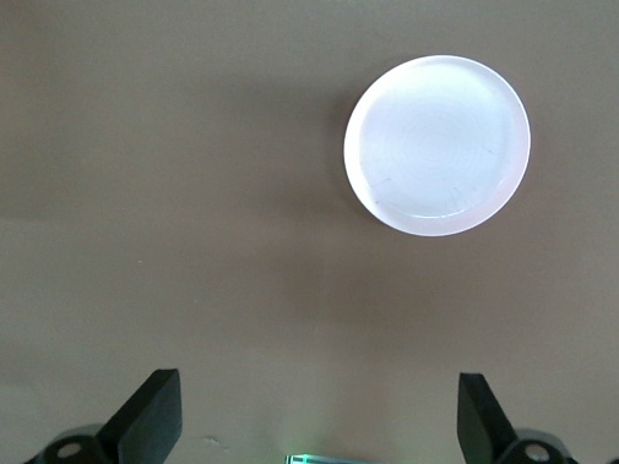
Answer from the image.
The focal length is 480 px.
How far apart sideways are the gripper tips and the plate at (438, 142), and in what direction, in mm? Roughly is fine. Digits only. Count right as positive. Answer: 97
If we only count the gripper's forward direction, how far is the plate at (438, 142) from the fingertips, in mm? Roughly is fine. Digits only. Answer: 325
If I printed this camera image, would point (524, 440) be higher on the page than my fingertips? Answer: no
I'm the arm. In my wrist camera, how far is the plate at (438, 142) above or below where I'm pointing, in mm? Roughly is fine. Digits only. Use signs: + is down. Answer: -92
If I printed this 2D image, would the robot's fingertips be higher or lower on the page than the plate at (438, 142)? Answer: lower
